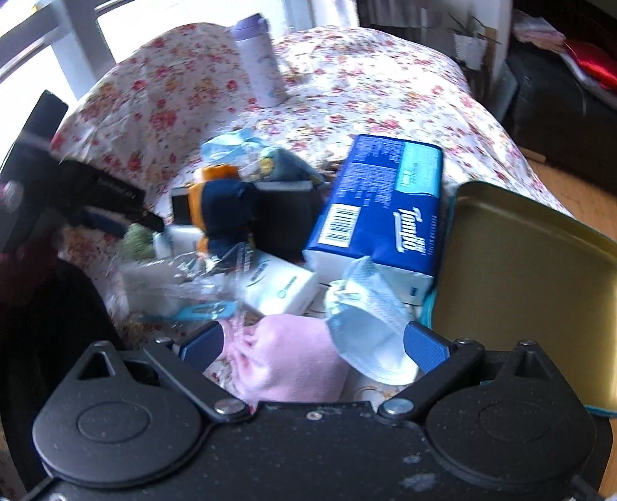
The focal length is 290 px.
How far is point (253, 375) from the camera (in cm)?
17.6
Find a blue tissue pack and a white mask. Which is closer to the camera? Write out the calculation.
Blue tissue pack: pixel (381, 208), depth ≈ 22.0 cm
White mask: pixel (370, 331), depth ≈ 17.2 cm
Compare the depths: 17.2 < 22.0
Answer: white mask
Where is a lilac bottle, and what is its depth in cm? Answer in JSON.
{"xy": [262, 61], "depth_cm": 40.8}
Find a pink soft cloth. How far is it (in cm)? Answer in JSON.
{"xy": [289, 366], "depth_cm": 17.4}
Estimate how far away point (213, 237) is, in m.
0.225
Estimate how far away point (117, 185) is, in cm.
18.3
